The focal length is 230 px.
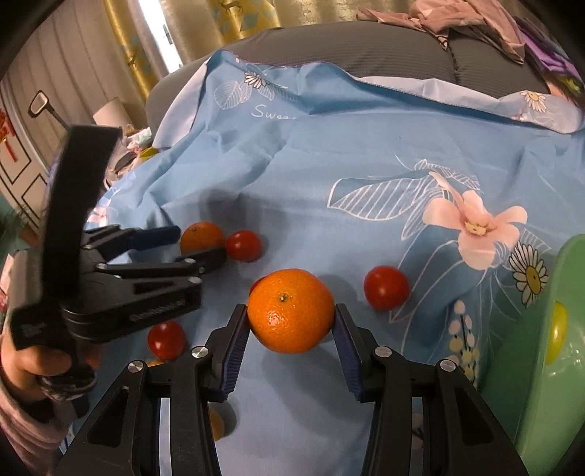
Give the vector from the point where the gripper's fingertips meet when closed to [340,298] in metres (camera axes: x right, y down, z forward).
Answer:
(0.033, -0.004, 0.019)

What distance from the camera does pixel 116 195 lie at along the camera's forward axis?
1.066ft

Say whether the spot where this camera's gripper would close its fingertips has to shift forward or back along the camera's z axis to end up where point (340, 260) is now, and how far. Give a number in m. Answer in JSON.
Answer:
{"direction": "forward", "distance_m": 0.035}

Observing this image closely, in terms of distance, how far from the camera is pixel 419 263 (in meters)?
0.13

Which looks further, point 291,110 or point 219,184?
point 291,110

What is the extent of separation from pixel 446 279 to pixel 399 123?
0.28 meters

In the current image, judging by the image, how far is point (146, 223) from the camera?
0.21 metres

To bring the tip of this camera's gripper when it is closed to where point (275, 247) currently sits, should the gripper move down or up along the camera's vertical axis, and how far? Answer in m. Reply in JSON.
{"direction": "up", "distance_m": 0.040}

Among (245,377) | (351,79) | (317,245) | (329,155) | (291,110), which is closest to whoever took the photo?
(245,377)

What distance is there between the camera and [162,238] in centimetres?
18.9

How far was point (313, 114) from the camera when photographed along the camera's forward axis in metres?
0.35

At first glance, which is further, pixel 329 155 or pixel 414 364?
pixel 329 155

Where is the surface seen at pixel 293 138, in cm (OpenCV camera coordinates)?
(0.4, -16.4, 30.0)

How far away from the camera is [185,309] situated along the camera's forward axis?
0.12 m

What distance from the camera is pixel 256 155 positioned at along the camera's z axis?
0.25m

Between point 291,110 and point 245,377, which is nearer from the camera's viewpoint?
point 245,377

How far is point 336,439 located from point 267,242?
0.16 metres

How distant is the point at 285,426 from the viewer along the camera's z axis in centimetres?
10.5

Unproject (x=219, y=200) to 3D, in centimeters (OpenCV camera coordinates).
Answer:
(-6.8, -4.9, 20.4)

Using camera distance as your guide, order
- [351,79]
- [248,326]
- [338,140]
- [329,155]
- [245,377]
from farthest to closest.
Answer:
[351,79]
[338,140]
[329,155]
[245,377]
[248,326]

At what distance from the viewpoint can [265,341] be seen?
9.8 centimetres

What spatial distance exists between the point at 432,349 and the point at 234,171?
0.24m

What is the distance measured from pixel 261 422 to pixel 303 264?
0.12 m

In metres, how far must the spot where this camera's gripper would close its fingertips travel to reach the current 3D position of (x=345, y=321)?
0.04

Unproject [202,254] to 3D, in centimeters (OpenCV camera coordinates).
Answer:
(-6.6, 0.2, 15.9)

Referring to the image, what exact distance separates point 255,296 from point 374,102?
394 millimetres

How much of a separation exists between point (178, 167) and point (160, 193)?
9.5cm
